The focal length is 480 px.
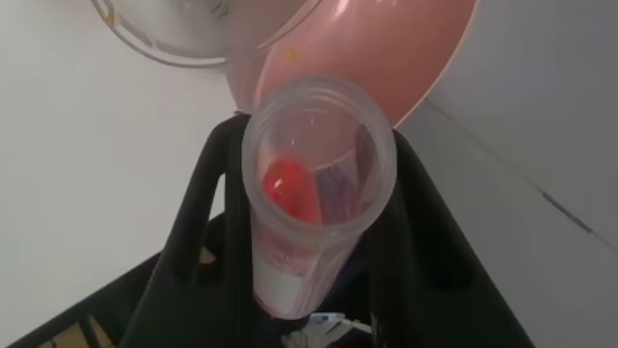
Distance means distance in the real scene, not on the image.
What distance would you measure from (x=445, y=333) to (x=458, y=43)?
0.247 meters

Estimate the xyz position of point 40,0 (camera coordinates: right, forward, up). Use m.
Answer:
(-0.113, 0.189, 0.073)

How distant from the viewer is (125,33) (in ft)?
0.742

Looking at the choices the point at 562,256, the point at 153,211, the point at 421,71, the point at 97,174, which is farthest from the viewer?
the point at 562,256

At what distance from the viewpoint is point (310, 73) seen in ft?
1.028

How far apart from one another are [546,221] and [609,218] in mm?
64

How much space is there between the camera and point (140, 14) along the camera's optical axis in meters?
0.223

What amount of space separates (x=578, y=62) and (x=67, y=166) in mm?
319

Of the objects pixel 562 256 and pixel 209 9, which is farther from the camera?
pixel 562 256

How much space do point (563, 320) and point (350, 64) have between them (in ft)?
1.169

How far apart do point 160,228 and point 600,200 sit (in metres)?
0.326

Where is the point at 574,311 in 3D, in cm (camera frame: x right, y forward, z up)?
(24.5, 47.5, -12.8)

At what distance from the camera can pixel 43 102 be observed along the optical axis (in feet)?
0.727

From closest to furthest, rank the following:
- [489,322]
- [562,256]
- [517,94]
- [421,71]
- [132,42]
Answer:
[489,322] → [132,42] → [421,71] → [517,94] → [562,256]

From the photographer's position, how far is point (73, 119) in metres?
0.239

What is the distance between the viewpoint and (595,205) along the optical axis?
37.9cm

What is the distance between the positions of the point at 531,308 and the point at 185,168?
405mm

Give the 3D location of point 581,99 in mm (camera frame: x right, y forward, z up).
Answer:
(180, 334, 50)

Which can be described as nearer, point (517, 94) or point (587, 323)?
point (517, 94)

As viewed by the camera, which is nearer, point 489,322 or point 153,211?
point 489,322

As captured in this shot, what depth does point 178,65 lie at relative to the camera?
248mm

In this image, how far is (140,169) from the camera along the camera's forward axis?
0.977 feet

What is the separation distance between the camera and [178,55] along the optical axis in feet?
0.832
